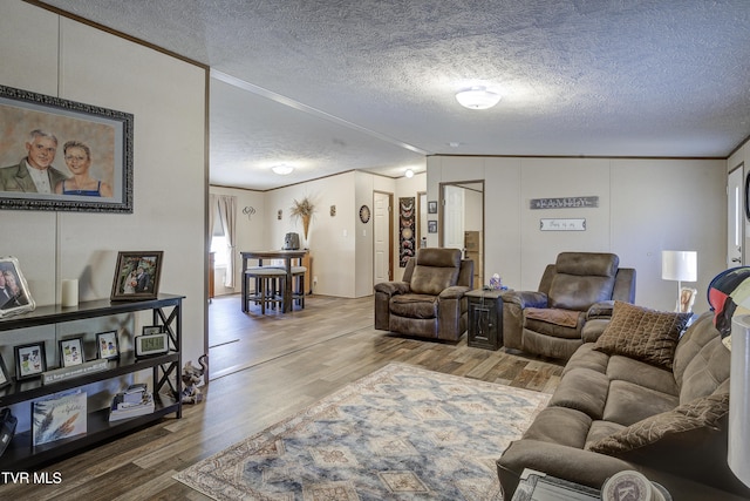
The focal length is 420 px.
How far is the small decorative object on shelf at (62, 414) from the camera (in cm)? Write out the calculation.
Opposite edges: (85, 392), (33, 446)
Real size ≈ 38.6 cm
Apparent size = √((85 − 33)² + (446 − 392)²) = 75 px
Depth = focal length × real size / apparent size = 420 × 38.6 / 75 = 216.2 cm
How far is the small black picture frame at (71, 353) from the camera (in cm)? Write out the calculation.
Opposite edges: (71, 338), (71, 366)
Real size ≈ 15.7 cm
Apparent size = 366 − 338 = 28 px
Depth = focal length × real size / apparent size = 420 × 15.7 / 28 = 235.5 cm
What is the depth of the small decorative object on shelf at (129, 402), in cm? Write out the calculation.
Opposite edges: (109, 411), (154, 401)
Real size ≈ 26.9 cm
Apparent size = √((154 − 109)² + (411 − 401)²) = 46 px
Depth = focal length × real size / apparent size = 420 × 26.9 / 46 = 245.6 cm
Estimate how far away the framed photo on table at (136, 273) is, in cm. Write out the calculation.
Opposite edges: (113, 275), (161, 275)
Real size ≈ 28.6 cm
Apparent size = 161 − 113 = 48 px
Depth = focal length × real size / apparent size = 420 × 28.6 / 48 = 250.2 cm
